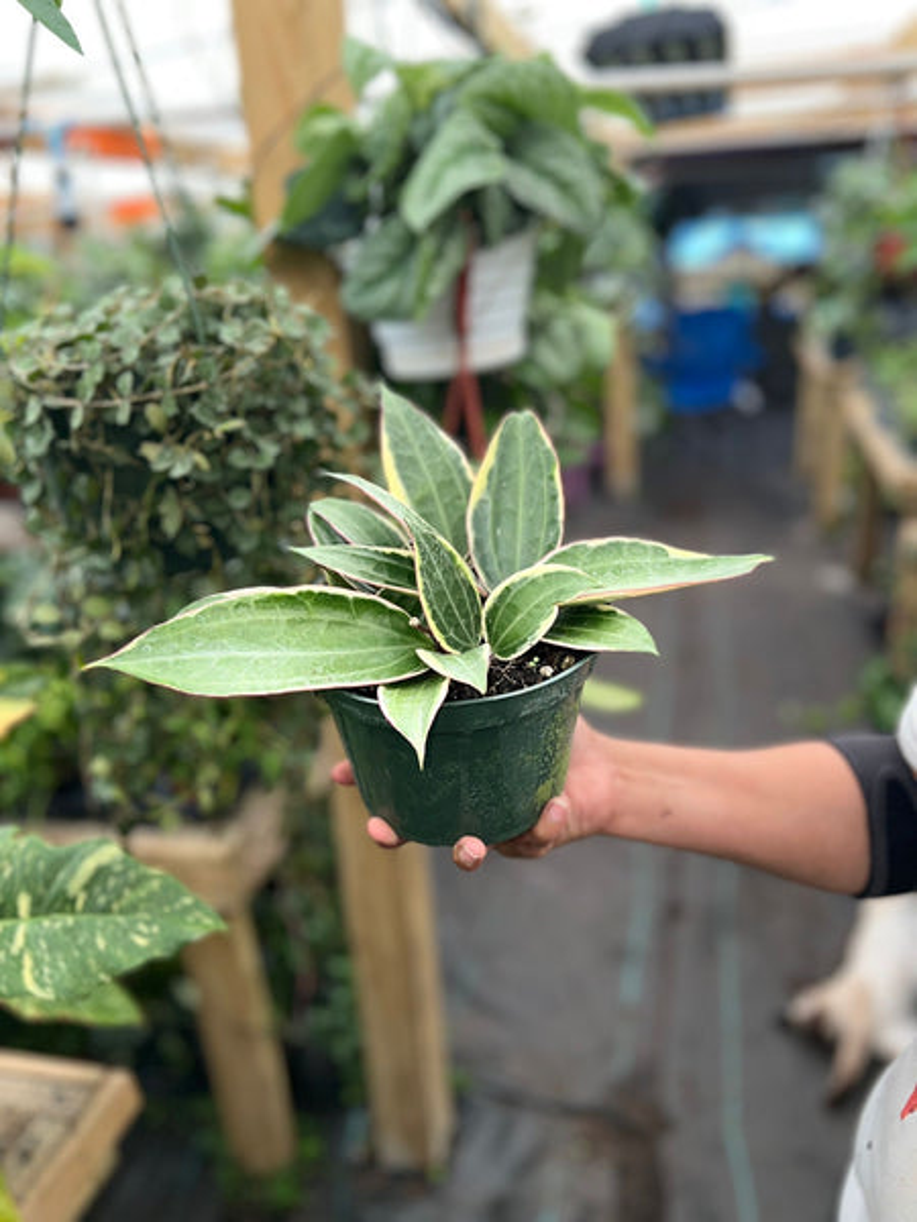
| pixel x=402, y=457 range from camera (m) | 0.946 |
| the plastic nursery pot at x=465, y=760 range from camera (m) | 0.870 |
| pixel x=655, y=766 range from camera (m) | 1.051 |
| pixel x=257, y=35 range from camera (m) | 1.290 |
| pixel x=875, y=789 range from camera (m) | 1.051 |
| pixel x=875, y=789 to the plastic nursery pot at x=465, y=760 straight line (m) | 0.353 |
